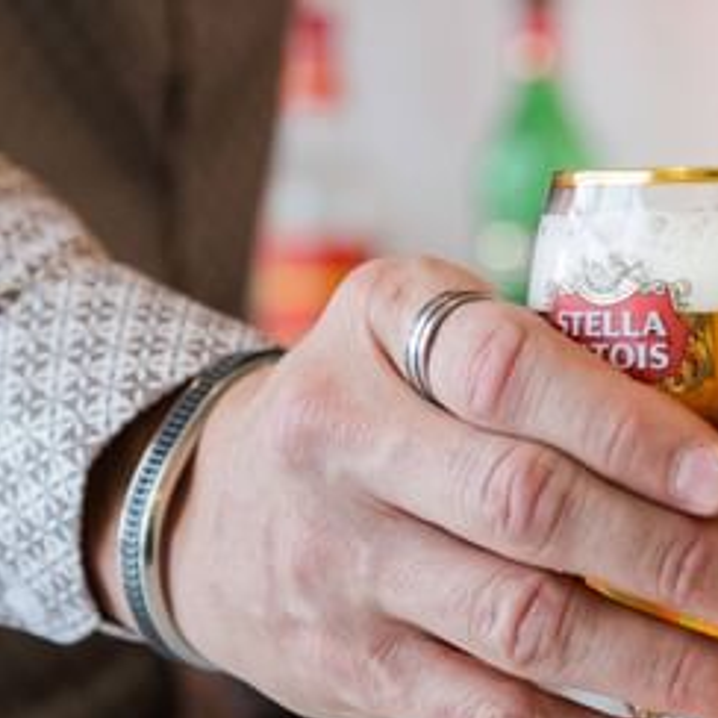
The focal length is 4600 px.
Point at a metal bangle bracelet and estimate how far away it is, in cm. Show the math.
Pixel: (157, 501)
Opposite edges: (139, 634), (213, 363)
Size in the image = √((213 − 139)² + (634 − 363)²) = 281 px
True size ≈ 6.7 cm
Depth = focal length × true size ÷ size in the image = 4600 × 6.7 ÷ 281 = 109.7 cm
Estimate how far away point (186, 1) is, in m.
1.59
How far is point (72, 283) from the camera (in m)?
1.13
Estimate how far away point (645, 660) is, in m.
0.98
